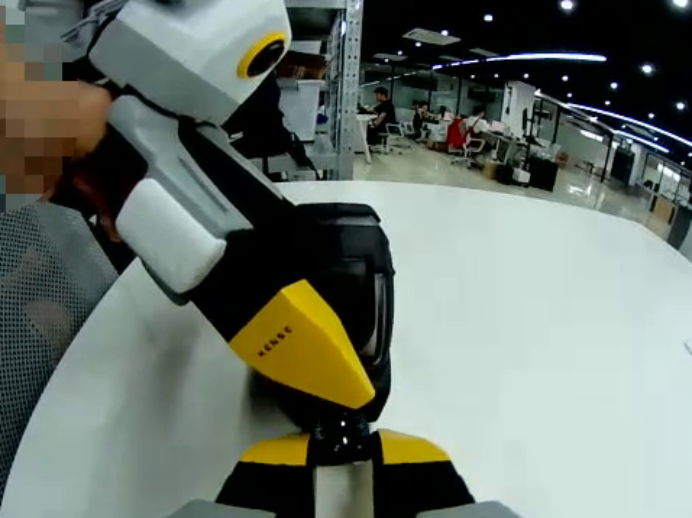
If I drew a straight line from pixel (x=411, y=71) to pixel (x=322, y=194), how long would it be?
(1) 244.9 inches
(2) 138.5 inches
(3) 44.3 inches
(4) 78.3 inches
1
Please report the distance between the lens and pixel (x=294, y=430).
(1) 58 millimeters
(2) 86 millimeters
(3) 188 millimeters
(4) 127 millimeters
4
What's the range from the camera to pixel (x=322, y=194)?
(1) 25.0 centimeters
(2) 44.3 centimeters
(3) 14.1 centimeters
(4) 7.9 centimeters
2
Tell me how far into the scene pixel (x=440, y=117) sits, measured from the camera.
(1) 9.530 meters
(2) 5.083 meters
2
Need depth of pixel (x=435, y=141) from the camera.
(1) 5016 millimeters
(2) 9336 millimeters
1
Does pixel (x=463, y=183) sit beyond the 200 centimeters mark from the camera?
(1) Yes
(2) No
1
